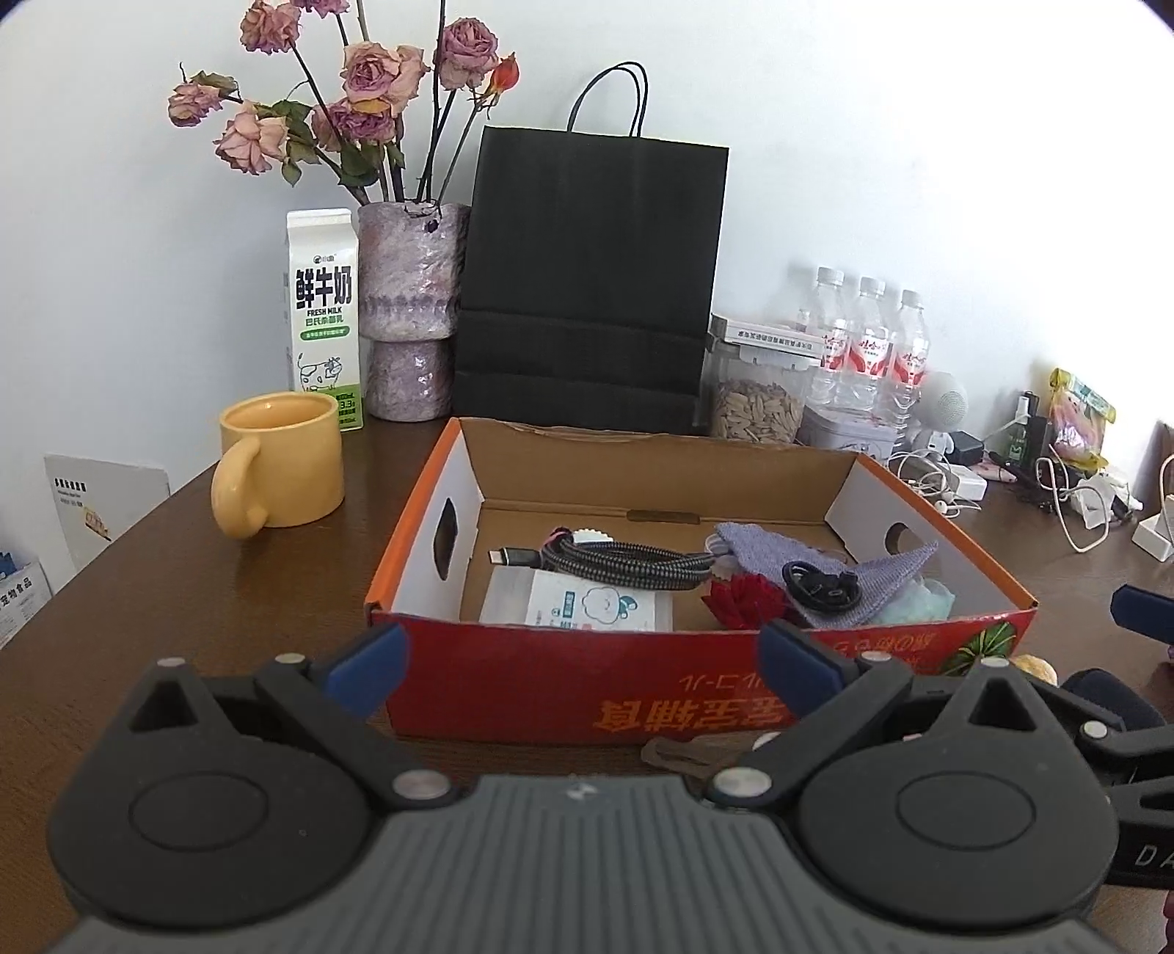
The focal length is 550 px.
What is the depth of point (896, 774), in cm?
5.5
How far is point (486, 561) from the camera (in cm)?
34.7
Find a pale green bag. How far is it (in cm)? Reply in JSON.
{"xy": [918, 599], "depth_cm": 24.8}
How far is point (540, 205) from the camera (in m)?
0.495
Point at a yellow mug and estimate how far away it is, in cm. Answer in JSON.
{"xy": [283, 463], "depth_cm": 33.6}
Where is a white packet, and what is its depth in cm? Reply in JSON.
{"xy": [580, 606], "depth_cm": 23.5}
